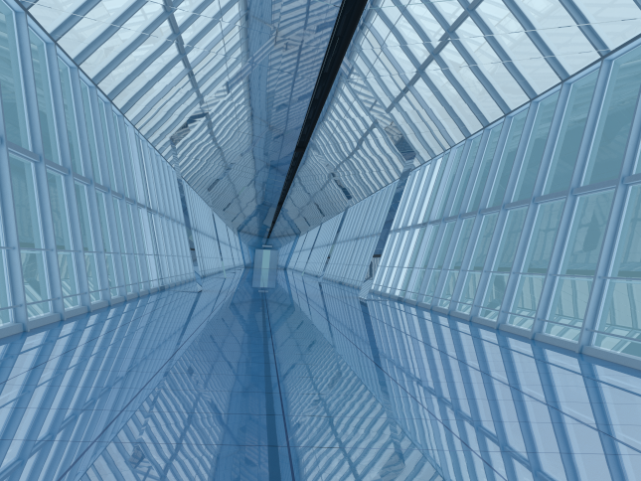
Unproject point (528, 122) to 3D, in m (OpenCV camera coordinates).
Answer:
(4.38, -2.39, 17.65)

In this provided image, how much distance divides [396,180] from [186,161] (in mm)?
9363

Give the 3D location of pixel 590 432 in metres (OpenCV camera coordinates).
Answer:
(1.72, 1.17, 5.80)

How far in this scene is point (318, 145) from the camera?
67.3 ft

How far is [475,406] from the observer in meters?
6.66

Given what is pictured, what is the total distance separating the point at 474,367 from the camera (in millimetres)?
9291

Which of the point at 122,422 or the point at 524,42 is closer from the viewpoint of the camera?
the point at 122,422

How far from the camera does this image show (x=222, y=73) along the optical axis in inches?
549

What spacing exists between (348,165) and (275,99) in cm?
1178

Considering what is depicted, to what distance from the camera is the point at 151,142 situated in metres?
25.6

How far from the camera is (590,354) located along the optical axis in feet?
36.7

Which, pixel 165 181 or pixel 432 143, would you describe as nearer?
pixel 432 143

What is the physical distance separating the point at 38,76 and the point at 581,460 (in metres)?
26.7

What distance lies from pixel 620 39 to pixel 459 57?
2576 mm

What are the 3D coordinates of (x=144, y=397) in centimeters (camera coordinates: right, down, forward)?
(-120, 101, 650)

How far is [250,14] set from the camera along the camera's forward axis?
9921mm

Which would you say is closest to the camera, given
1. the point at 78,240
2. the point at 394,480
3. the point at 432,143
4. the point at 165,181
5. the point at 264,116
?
the point at 394,480

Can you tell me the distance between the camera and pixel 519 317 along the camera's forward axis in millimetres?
29297

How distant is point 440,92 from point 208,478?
11.7 metres

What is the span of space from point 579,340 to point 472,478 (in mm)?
7525

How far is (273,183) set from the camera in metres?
31.8

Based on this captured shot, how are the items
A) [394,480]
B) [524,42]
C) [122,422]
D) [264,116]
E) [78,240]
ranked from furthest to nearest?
1. [264,116]
2. [78,240]
3. [524,42]
4. [122,422]
5. [394,480]

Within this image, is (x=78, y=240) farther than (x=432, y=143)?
No
